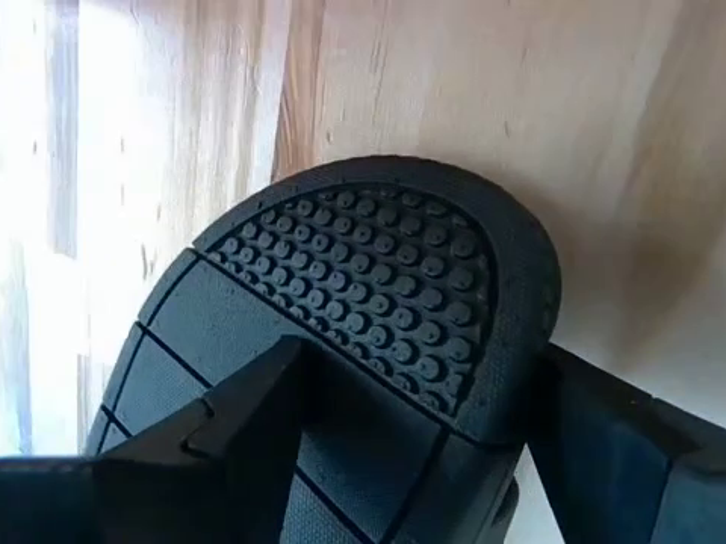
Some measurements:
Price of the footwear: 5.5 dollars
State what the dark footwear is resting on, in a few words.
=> a wooden surface
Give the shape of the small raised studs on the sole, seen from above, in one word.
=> round
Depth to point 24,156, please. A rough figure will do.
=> ~0.19 meters
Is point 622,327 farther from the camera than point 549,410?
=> yes
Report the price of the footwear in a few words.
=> 5.5 dollars
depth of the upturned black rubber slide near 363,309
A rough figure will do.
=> ~0.10 meters
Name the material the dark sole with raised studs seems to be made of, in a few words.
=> rubber or foam
